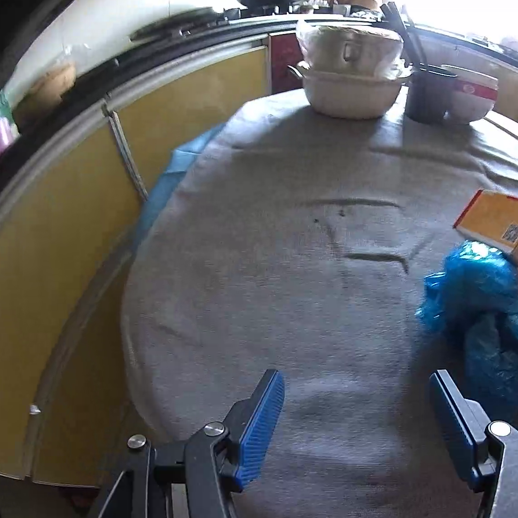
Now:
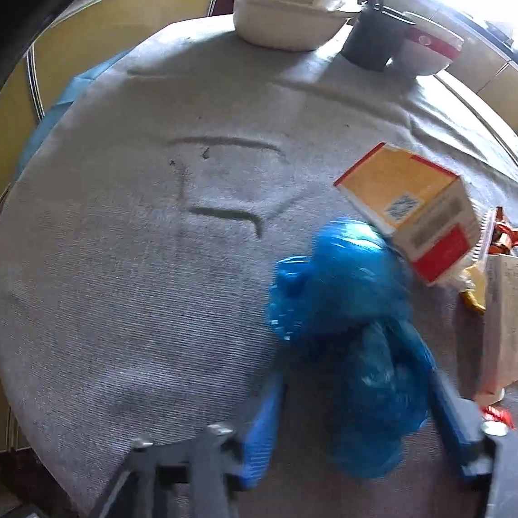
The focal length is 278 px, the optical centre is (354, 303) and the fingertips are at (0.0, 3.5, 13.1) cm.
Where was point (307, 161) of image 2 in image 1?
[421, 212]
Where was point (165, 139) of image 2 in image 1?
[300, 202]
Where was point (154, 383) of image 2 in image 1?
[339, 389]
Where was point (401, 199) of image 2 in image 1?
[511, 228]
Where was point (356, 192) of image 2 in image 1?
[474, 229]
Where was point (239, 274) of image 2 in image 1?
[400, 301]
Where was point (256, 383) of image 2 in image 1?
[427, 380]
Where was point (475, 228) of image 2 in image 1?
out of view
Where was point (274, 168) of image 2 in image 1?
[399, 221]
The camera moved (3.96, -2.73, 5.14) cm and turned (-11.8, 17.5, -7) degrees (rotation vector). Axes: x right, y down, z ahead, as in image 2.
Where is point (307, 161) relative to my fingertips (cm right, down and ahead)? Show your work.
Same point in image 1: (421, 212)
Lens distortion: too large to triangulate
Depth by eye: about 19.7 cm
Right of the camera: about -3.7 cm
Down from the camera: about -11.2 cm
From the fingertips = (right, down, depth) - fingertips = (-3.7, -11.2, 19.7) - (0.0, 3.5, 13.1) = (-3.7, -14.7, 6.6) cm
Between the fingers? no
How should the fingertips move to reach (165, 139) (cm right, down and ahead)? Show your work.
Same point in image 1: (300, 202)
Lens distortion: too large to triangulate
Depth by eye: about 14.9 cm
Right of the camera: about -14.6 cm
Down from the camera: about -12.6 cm
From the fingertips = (right, down, depth) - fingertips = (-14.6, -12.6, 14.9) - (0.0, 3.5, 13.1) = (-14.6, -16.1, 1.8) cm
Between the fingers? no
